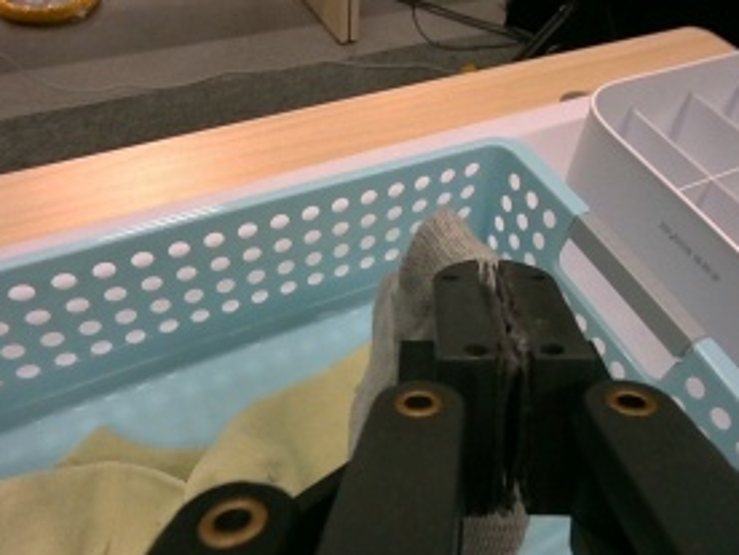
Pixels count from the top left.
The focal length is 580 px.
From where this photo was taken, how far away is the surface at <111, 132>?
A. 2398 millimeters
B. 1450 millimeters
C. 877 millimeters
D. 531 millimeters
Answer:
B
What's farther from the viewpoint: the surface at <381, 430> or the surface at <625, 135>?
A. the surface at <381, 430>
B. the surface at <625, 135>
Answer:
B
Is the surface at <87, 4> located more distant from the camera compared to the surface at <68, 376>?
A. No
B. Yes
Answer:
B
What's the 3D distance the surface at <111, 132> to the surface at <657, 261>?
A. 1413 millimeters
B. 926 millimeters
C. 607 millimeters
D. 2155 millimeters
Answer:
A
Give the depth of the surface at <657, 261> relative to the camera.
A. 483 millimeters
B. 313 millimeters
C. 745 millimeters
D. 1151 millimeters
Answer:
B
How much distance separates the camera from the surface at <271, 60>?
A. 1675 millimeters
B. 3354 millimeters
Answer:
A
